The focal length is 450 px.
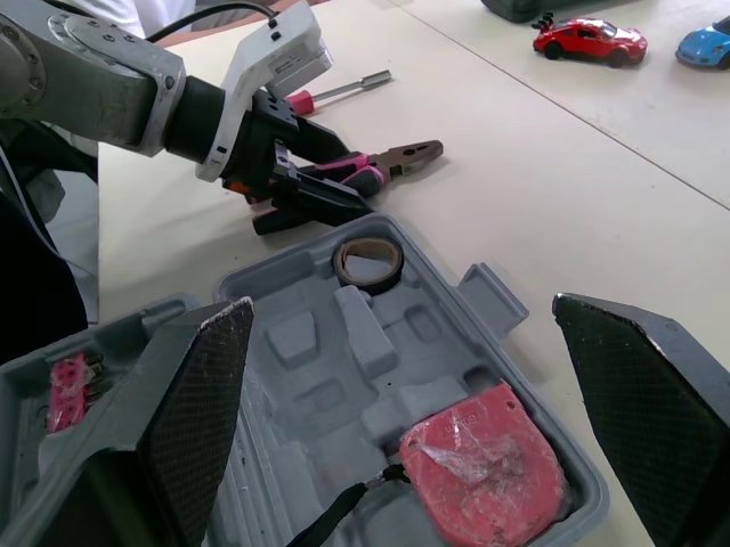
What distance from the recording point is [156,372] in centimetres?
6.5

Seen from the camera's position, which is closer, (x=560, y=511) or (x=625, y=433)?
(x=625, y=433)

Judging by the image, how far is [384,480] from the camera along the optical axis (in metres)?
0.19

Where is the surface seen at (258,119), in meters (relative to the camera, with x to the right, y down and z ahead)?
(-0.067, -0.093, 0.266)

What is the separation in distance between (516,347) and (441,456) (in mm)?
72

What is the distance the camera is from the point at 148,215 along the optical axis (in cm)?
35.6

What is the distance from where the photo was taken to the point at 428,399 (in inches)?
8.05

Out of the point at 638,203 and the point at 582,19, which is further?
the point at 582,19

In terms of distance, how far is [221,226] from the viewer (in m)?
0.33

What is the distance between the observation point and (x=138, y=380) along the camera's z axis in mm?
64

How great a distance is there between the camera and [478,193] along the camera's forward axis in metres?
0.31

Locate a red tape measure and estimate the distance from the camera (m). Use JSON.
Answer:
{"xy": [484, 455], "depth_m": 0.180}

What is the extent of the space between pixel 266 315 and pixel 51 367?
0.400ft

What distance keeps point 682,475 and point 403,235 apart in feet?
0.71

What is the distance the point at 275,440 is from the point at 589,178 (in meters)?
0.26

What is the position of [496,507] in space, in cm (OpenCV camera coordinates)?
(4.7, 8.8, 16.8)

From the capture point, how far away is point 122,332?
0.26 metres

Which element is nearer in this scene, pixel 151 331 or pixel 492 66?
pixel 151 331
